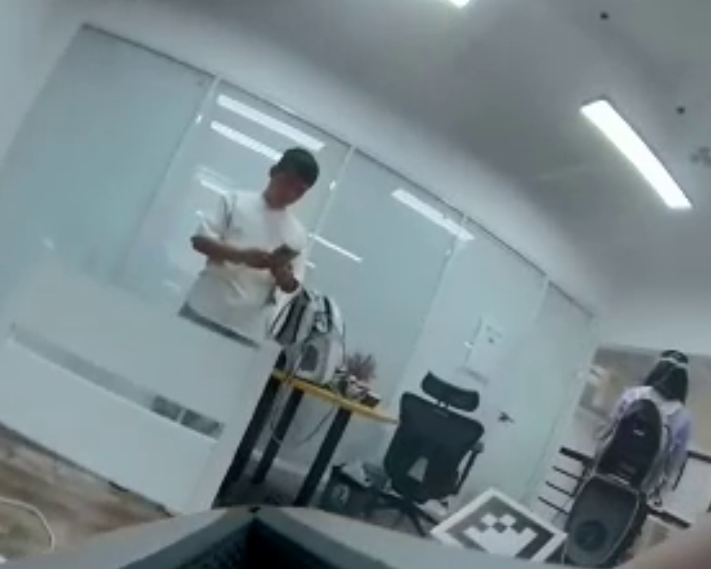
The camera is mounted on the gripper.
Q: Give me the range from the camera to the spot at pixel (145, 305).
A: It's 43 centimetres away.
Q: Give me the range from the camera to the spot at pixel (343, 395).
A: It's 180 centimetres away.
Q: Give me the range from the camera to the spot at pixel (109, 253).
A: It's 218 centimetres away.
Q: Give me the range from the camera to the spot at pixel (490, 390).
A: It's 339 centimetres away.
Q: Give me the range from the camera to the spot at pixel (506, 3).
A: It's 263 centimetres away.
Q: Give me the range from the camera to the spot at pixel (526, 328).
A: It's 359 centimetres away.
